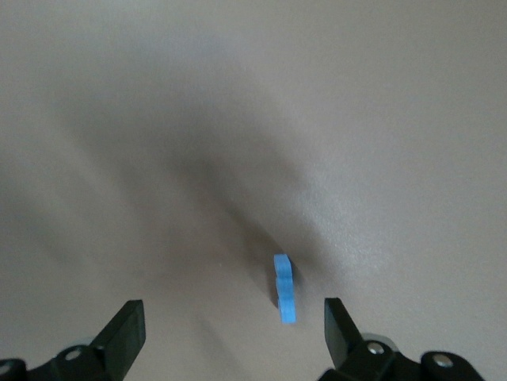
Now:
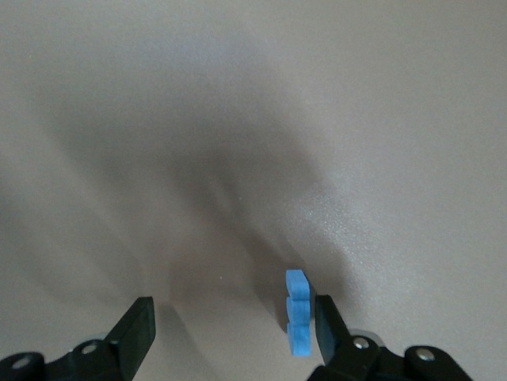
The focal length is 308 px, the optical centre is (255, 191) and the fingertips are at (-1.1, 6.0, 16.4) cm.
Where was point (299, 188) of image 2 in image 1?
[281, 185]
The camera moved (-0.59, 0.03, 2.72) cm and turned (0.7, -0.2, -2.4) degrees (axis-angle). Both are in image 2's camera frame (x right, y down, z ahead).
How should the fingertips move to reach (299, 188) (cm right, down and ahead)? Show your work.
Same point in image 1: (281, 185)
Lens distortion: small
Corrected for the turn = (281, 185) rotated by (-0.7, 0.2, 2.4) degrees = (282, 190)
Parallax in x = 282 - 299 = -17 px
Pixels from centre = 282 - 255 = 27 px
Depth = (focal length * move right - pixels from centre * move ahead) / parallax = (308 * (-0.59) - 27 * 2.72) / (-17) = (-181.72 - 73.44) / (-17) = -255.16 / (-17) = 15.0 cm
Right of the camera = (x - centre x) * depth / focal length = (299 - 255) * 15.0 / 308 = 2.1 cm
Down from the camera = (y - centre y) * depth / focal length = (188 - 191) * 15.0 / 308 = -0.1 cm
Offset = (right, down, depth) - fingertips = (2.1, -0.1, 15.0) - (-1.1, 6.0, 16.4) = (3.2, -6.1, -1.4) cm
Between the fingers? no
